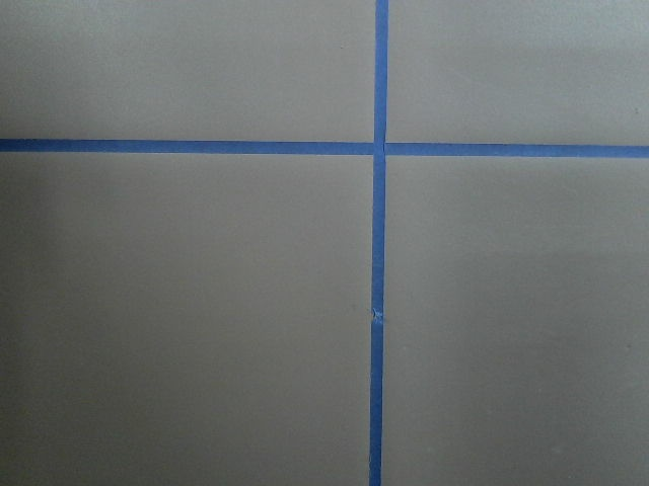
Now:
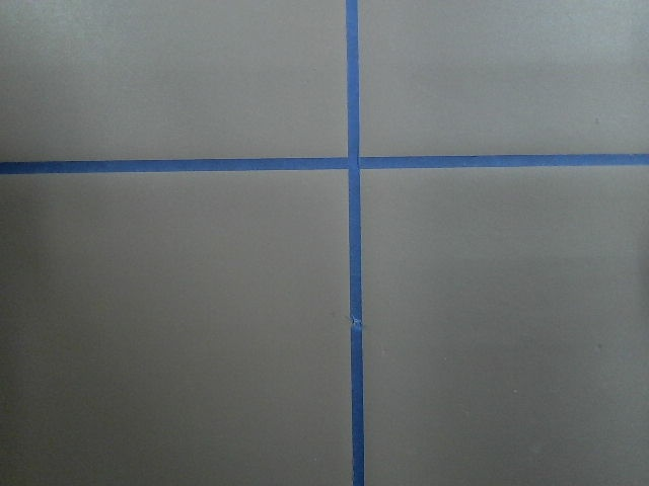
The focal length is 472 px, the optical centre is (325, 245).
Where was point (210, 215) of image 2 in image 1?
[227, 200]
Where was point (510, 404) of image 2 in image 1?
[534, 403]
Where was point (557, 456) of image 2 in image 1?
[579, 457]
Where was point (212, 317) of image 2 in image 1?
[227, 306]
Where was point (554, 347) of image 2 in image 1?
[581, 346]
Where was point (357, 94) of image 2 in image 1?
[385, 76]
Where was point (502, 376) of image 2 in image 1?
[527, 374]
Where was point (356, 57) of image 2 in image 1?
[385, 35]
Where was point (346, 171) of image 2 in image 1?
[371, 157]
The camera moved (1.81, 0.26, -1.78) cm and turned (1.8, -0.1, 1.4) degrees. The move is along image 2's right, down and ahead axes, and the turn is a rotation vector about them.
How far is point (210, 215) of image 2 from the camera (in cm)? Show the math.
Match in image 1: (227, 200)
Lens distortion: small
Without the rotation = (227, 200) rotated by (-1.8, 0.1, -1.4) degrees = (227, 217)
Parallax in x = 227 - 210 = 17 px
Pixels from centre = 227 - 325 = -98 px
Depth = (focal length · move right - pixels from centre · move ahead) / parallax = (472 · 1.81 - (-98) · (-1.78)) / 17 = (854.32 - 174.44) / 17 = 679.88 / 17 = 40.0 cm
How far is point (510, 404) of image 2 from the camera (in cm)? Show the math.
Match in image 1: (534, 403)
Lens distortion: small
Without the rotation = (534, 403) rotated by (-1.8, 0.1, -1.4) degrees = (541, 415)
Parallax in x = 541 - 510 = 31 px
Pixels from centre = 541 - 325 = 216 px
Depth = (focal length · move right - pixels from centre · move ahead) / parallax = (472 · 1.81 - 216 · (-1.78)) / 31 = (854.32 - (-384.48)) / 31 = 1238.8 / 31 = 40.0 cm
